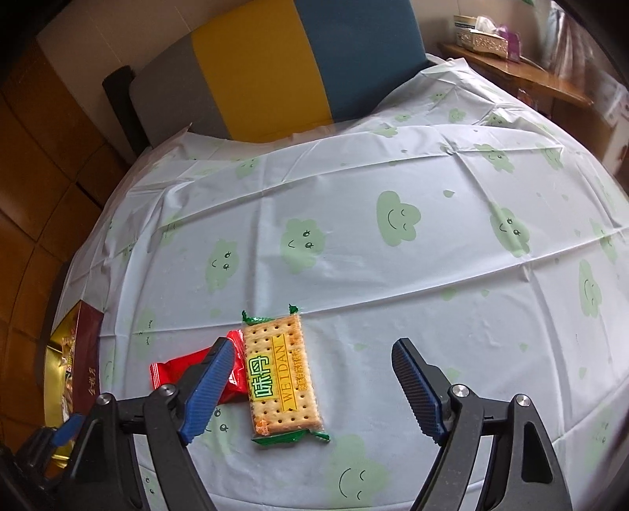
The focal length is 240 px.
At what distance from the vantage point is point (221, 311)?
22.3 cm

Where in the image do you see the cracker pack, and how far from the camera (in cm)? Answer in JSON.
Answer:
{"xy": [281, 372], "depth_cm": 16.2}

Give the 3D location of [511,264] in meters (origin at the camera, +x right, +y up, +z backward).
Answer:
(0.180, 0.009, -0.165)

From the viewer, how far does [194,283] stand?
25.1 cm

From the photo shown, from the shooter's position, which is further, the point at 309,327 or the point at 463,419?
the point at 309,327

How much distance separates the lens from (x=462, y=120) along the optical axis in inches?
14.54

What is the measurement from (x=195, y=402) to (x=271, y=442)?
0.363 feet

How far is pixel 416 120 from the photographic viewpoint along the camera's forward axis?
45.9cm

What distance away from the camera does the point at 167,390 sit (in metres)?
0.069

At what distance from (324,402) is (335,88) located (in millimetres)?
836

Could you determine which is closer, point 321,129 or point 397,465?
point 397,465

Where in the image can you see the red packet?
[180,368]

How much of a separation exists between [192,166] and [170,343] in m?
0.462

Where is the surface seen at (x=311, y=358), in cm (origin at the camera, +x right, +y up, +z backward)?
(-0.1, -6.6, -18.1)

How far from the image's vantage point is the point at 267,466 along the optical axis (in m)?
0.142

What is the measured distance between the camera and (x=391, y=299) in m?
0.187

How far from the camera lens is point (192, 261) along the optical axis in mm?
268

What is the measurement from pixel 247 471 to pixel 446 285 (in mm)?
225

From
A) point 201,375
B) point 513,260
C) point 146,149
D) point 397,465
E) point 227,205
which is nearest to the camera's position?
point 201,375
